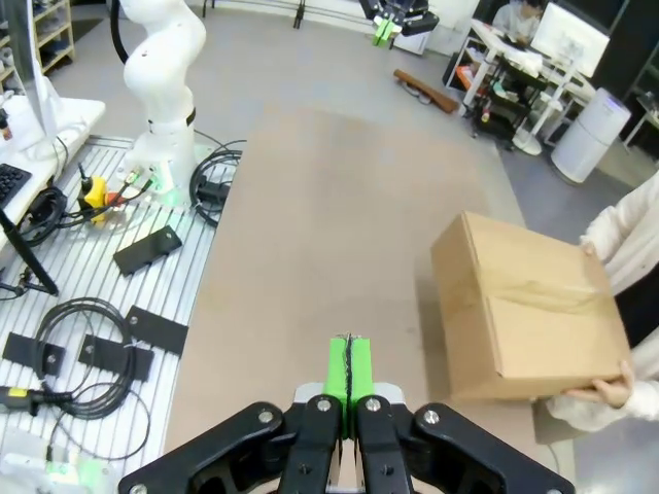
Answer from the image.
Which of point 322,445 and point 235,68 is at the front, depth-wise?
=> Point 322,445
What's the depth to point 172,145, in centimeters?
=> 75.7 cm
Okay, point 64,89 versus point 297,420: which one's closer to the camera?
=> Point 297,420
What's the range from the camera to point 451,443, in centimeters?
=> 8.6 cm
